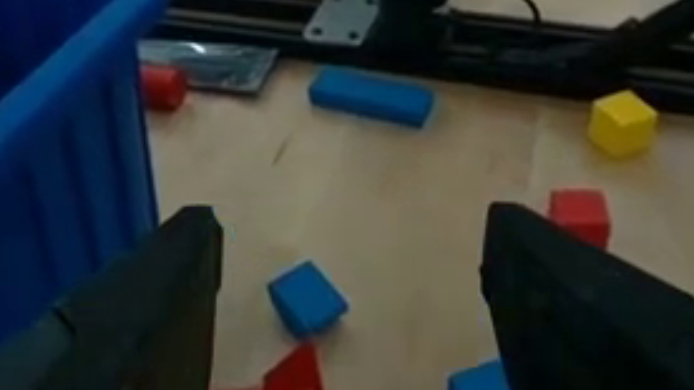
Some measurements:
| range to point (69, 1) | 41.5 centimetres |
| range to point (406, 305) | 48.7 centimetres |
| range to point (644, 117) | 55.8 centimetres |
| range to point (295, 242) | 52.6 centimetres |
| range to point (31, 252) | 35.4 centimetres |
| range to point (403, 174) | 56.7 centimetres |
